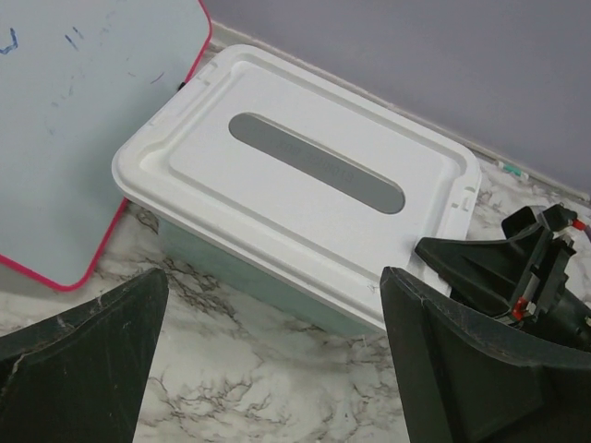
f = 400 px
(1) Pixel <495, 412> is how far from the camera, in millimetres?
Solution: 68
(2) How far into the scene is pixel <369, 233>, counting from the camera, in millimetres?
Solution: 344
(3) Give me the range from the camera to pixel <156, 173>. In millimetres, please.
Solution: 320
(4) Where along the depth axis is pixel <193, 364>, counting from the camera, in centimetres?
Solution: 41.7
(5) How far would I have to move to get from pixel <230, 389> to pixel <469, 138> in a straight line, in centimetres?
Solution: 64.7
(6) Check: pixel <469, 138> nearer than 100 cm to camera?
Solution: Yep.
